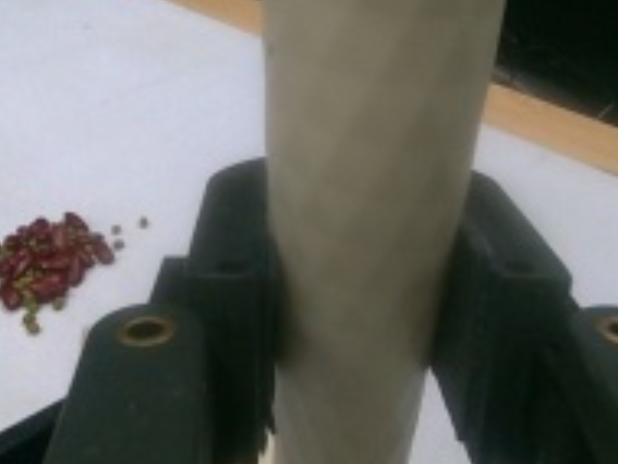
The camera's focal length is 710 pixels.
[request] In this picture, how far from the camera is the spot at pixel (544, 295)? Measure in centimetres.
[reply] 7.6 centimetres
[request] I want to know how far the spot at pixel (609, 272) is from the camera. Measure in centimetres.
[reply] 35.2 centimetres
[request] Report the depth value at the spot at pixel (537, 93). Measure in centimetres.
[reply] 177.2 centimetres
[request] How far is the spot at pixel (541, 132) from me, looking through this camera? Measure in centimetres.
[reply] 48.7 centimetres
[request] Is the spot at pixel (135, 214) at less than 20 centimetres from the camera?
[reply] No
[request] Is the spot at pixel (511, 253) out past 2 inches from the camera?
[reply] Yes
